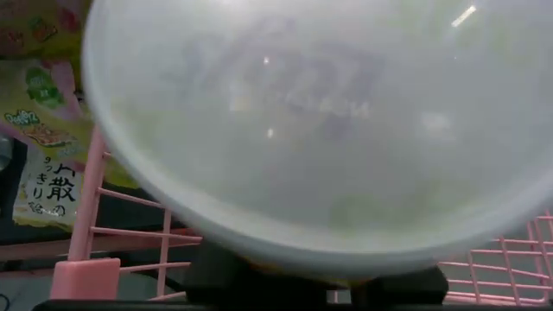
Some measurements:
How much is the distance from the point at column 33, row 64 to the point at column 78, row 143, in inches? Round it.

~3 in.

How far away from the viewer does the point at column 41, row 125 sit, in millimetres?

~265 mm.

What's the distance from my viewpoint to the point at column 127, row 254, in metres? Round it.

~0.42 m.

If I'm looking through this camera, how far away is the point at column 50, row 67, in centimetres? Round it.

~22 cm.

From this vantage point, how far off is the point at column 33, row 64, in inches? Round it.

~9 in.

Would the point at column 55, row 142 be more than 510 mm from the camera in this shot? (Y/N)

N.

